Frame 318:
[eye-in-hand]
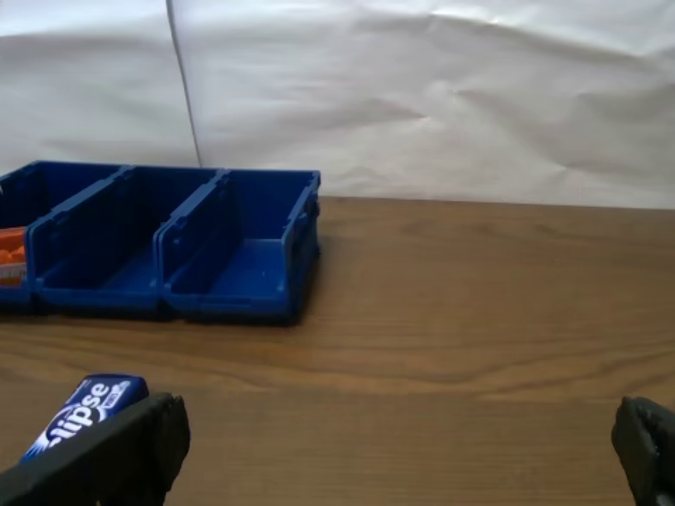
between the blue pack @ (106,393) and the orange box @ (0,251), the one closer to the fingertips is the blue pack.
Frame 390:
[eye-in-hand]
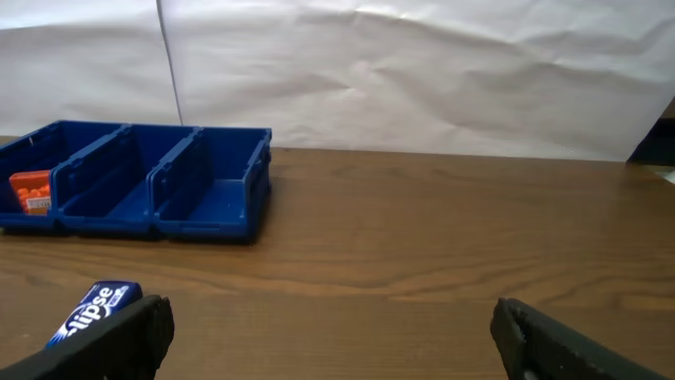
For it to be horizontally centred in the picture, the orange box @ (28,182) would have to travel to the right.
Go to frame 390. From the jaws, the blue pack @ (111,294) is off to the left as seen in the photo.
